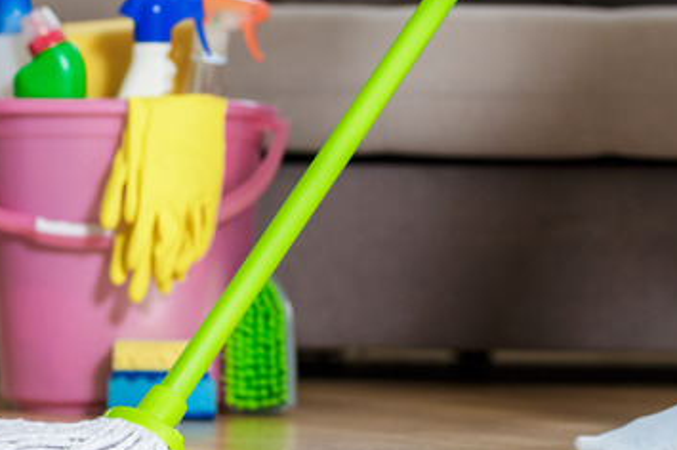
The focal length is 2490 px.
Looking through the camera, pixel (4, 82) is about 258 cm away.
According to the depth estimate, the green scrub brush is 247 cm from the camera.
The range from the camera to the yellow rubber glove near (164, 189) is 240 cm.
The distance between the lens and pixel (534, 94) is 273 cm.
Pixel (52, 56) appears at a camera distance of 248 cm.
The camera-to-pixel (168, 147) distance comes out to 240 cm.
